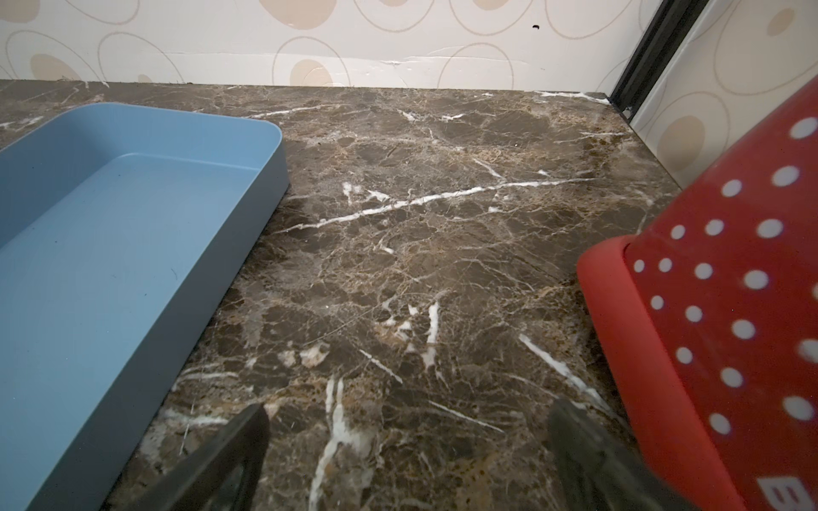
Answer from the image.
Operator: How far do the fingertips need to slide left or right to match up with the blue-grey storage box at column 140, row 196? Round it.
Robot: 22 cm to the left
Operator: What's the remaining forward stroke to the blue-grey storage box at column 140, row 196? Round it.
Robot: Approx. 16 cm
